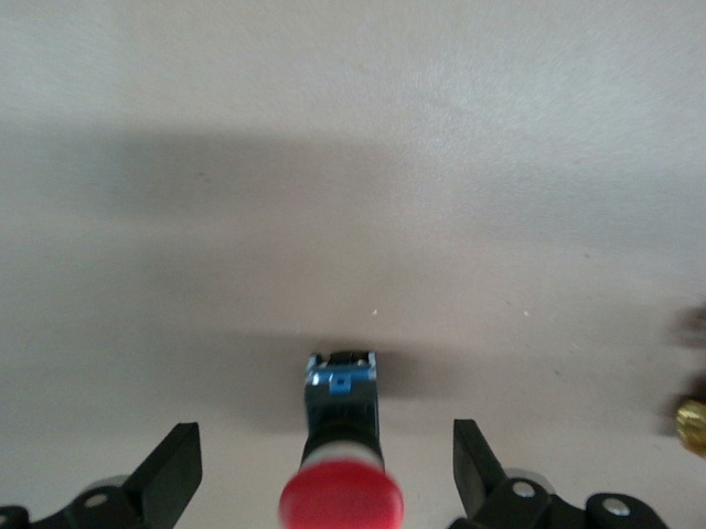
Q1. vertical distance from gripper axis to the red button at pixel x=339, y=503 (end-effector frame)?
A1. 0.5 cm down

Q2. how far sideways is the red button at pixel x=339, y=503 from the tool tip
A2. 0.5 cm to the right

